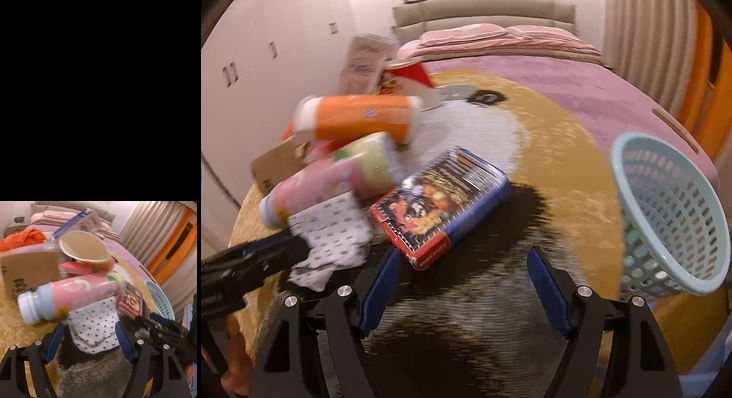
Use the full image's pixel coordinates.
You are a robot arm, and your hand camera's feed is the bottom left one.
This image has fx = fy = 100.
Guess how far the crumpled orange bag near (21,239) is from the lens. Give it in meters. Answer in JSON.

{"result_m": 0.129}

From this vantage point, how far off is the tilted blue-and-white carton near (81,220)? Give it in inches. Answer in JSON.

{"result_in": 5.8}

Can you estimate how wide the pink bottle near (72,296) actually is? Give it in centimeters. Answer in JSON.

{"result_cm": 4.1}

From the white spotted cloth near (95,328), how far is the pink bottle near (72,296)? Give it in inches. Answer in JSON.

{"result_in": 2.4}

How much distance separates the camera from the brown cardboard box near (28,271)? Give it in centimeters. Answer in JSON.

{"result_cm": 9.3}

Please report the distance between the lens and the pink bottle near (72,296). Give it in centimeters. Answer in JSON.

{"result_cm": 10.9}

